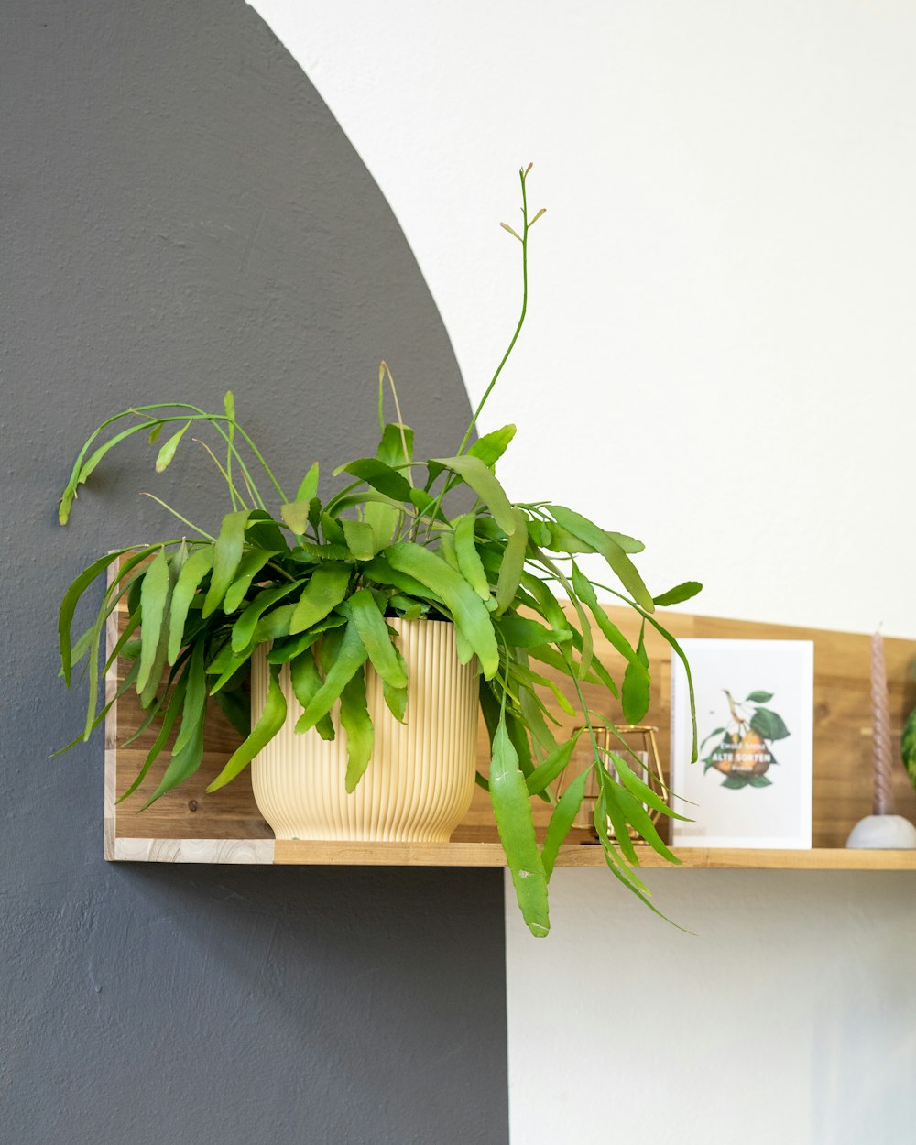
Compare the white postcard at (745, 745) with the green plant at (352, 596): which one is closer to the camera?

The green plant

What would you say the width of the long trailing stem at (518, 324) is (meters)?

Around 0.005 meters

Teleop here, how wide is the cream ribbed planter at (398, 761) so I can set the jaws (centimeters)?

Around 15.8 centimeters

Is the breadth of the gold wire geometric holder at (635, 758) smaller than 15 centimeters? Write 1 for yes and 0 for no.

1

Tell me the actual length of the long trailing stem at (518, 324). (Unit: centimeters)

Around 25.4 centimeters

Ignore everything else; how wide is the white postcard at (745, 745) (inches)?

Around 4.3 inches

